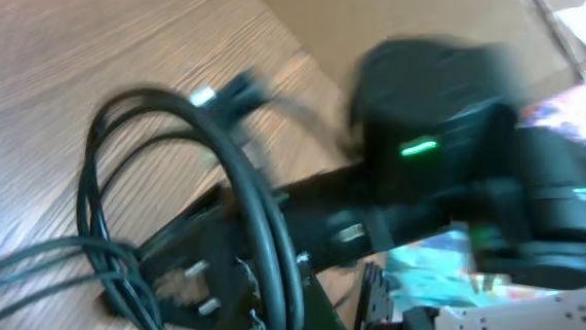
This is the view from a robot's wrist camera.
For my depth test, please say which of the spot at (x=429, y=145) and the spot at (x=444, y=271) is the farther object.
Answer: spot at (x=444, y=271)
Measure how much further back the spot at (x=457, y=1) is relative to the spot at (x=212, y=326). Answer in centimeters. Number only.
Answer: 50.7
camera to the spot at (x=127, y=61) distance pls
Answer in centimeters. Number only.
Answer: 48.3
